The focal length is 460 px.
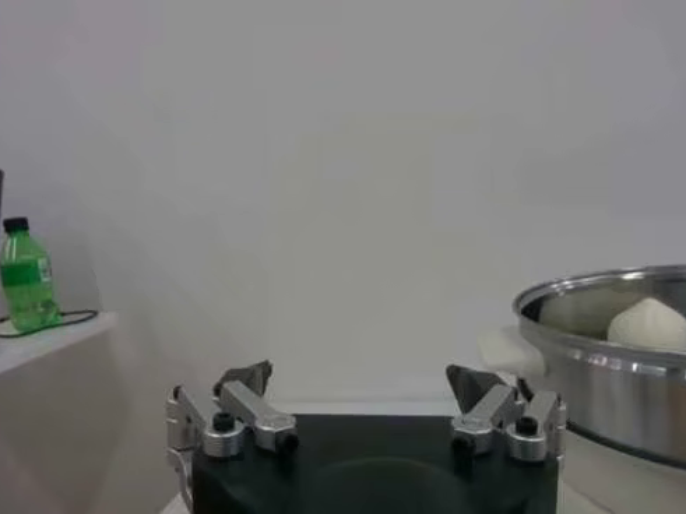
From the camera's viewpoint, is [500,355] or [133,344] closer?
[500,355]

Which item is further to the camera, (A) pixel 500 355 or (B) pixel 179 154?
(B) pixel 179 154

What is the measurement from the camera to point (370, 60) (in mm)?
697

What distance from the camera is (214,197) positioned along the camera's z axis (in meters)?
0.79

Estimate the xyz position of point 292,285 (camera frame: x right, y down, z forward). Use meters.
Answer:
(-0.086, 0.049, 0.788)

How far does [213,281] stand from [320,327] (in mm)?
211

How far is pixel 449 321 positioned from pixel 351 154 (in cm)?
30.9

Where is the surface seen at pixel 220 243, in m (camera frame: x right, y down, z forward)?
(-0.216, -0.023, 0.807)

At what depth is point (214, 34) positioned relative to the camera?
29.38 inches

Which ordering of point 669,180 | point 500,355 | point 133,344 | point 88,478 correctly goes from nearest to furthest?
point 500,355
point 669,180
point 133,344
point 88,478

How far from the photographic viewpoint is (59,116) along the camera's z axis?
83.7 cm

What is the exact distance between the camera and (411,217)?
0.72 m

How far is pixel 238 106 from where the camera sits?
757 millimetres

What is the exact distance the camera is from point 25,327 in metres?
0.68

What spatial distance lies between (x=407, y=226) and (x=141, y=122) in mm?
496

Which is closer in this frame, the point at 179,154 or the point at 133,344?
the point at 179,154

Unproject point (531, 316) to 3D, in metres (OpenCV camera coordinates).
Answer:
(0.185, 0.058, 0.448)

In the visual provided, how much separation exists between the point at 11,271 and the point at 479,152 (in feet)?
2.33

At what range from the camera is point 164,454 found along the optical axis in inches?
36.16

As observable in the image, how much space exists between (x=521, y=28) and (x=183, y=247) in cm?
64.3

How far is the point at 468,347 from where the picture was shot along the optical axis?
0.73 m

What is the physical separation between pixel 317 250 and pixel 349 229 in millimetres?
66

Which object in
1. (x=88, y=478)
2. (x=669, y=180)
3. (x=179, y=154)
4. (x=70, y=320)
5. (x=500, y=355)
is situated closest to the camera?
(x=500, y=355)
